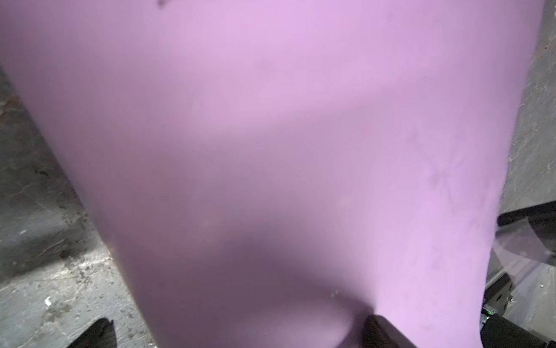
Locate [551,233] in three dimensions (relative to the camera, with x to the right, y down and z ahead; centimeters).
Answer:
(9.6, 2.0, 11.6)

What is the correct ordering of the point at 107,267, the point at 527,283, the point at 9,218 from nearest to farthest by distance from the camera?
the point at 9,218, the point at 107,267, the point at 527,283

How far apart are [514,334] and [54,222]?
487 mm

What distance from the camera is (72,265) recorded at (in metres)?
0.104

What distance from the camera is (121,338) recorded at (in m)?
0.125

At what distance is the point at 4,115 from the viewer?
8.0 cm

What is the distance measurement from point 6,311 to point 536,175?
21.59 inches

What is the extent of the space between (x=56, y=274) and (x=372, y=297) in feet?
0.390

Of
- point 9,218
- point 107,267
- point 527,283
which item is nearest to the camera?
point 9,218

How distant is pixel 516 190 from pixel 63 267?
1.556ft

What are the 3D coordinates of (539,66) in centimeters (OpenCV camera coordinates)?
(26.0, -10.1, 32.7)

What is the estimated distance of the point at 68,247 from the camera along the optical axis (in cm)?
10.1

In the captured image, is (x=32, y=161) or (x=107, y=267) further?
(x=107, y=267)

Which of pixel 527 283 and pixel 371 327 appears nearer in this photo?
pixel 371 327

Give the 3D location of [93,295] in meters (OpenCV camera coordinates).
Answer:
(-0.080, 0.049, 0.112)

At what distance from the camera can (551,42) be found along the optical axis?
328 millimetres

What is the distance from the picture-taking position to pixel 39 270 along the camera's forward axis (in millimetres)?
97

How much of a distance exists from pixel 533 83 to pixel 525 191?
0.493 ft

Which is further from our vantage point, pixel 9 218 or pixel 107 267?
pixel 107 267

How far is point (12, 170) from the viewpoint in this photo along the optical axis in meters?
0.085

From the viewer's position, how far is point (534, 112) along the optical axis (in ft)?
1.163

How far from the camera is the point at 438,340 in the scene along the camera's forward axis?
12.8cm

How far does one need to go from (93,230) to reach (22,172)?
32 millimetres
